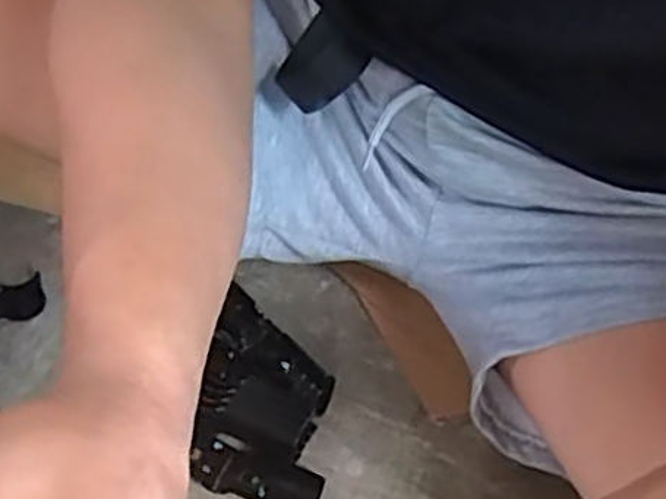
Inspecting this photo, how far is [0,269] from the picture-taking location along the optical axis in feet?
2.192

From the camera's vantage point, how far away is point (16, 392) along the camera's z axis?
1.953 ft

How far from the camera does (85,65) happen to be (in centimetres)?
34.9

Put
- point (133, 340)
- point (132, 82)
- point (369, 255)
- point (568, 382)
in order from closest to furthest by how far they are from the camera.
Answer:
point (133, 340) < point (132, 82) < point (568, 382) < point (369, 255)

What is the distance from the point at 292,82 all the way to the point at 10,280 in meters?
0.299

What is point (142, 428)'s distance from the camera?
236mm

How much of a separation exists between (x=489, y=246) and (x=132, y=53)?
0.240 metres

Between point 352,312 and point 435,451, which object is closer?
point 435,451

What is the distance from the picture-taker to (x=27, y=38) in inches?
19.48

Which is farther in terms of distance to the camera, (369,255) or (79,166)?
(369,255)

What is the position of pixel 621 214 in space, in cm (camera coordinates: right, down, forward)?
(15.4, -1.9, 45.3)

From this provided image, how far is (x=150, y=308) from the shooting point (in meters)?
0.275

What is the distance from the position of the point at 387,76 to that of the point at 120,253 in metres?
0.231

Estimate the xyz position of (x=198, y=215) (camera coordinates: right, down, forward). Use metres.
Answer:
(-0.049, -0.012, 0.318)

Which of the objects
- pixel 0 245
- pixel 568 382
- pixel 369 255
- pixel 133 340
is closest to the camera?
pixel 133 340

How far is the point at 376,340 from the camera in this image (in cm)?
62.4

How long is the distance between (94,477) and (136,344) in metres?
0.051

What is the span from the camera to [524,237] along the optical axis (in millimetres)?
476

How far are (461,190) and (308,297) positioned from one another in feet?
0.623

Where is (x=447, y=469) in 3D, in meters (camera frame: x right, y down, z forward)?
(0.075, 0.143, 0.556)

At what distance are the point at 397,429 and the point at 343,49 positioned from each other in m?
0.254

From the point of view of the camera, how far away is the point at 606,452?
403 millimetres

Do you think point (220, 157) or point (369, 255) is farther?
point (369, 255)
